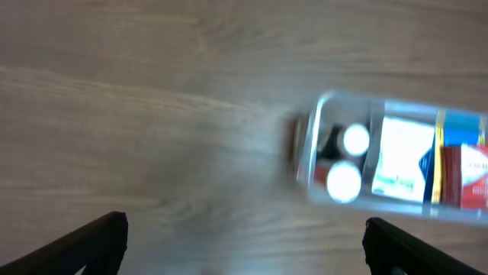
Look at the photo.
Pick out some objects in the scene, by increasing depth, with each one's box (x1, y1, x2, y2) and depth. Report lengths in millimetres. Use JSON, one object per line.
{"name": "bottle with white cap", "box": [314, 160, 361, 203], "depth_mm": 244}
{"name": "bottle with white cap", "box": [337, 124, 370, 157], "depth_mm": 269}
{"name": "clear plastic bin", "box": [294, 92, 488, 225], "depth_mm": 323}
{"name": "red box", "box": [461, 145, 488, 209], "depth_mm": 330}

